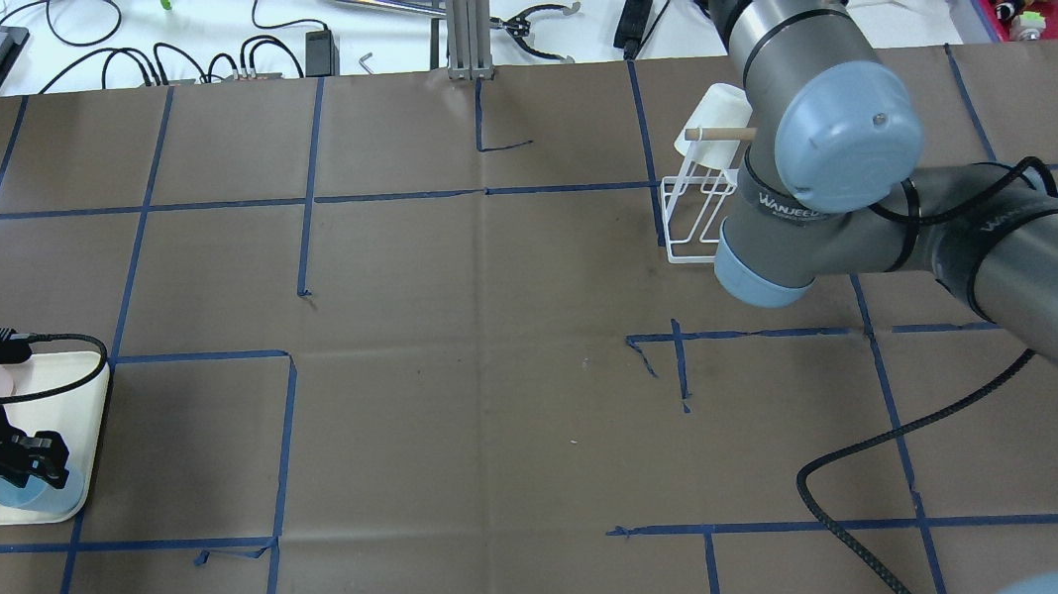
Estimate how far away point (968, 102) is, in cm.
99.6
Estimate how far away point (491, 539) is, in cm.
78.3
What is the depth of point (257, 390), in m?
0.88
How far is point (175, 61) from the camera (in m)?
1.23
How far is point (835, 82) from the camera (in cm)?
41.2
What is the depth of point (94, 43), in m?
1.27
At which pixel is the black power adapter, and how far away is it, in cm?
(322, 53), 120.0 cm
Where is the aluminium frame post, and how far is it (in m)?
(469, 27), 0.981 m
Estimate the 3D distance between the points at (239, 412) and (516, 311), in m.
0.38
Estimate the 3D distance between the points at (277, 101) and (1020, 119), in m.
1.09
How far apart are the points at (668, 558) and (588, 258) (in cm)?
39.7
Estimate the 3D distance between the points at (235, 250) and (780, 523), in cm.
77.9
